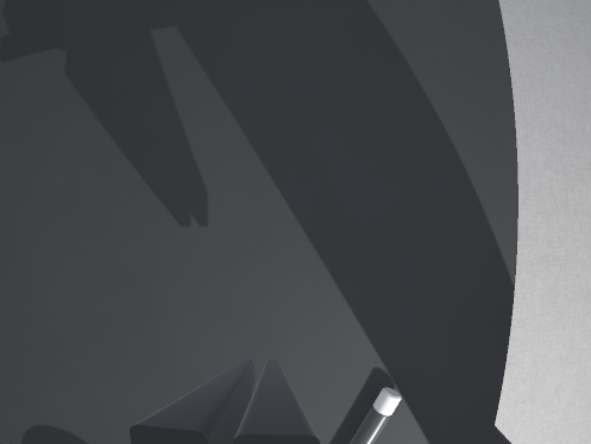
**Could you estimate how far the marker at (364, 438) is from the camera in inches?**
7.0in, roughly.

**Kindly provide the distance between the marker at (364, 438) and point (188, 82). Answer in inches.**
Around 8.2in, point to point.

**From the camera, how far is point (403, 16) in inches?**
Roughly 7.4in from the viewpoint.

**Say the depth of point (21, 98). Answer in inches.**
It's 7.5in away.

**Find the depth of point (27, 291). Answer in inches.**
Roughly 7.5in from the viewpoint.

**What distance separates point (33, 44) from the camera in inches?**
I'd say 7.5in.

